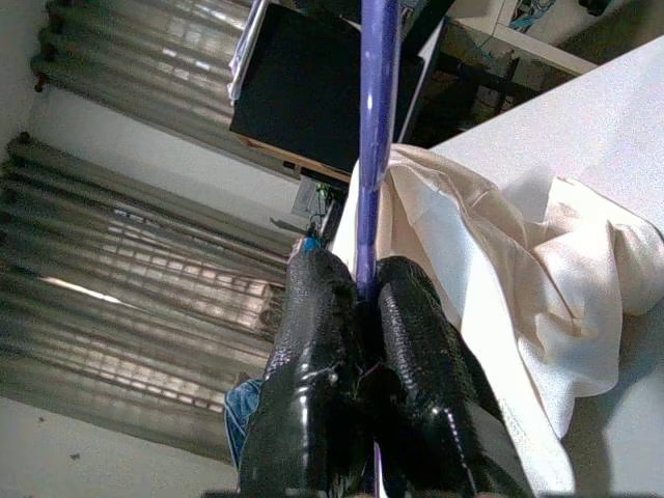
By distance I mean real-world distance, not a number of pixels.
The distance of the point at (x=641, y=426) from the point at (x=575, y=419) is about 33 millimetres.
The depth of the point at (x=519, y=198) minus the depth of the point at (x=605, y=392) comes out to 138 millimetres.
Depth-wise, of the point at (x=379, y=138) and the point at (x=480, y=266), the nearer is the point at (x=379, y=138).
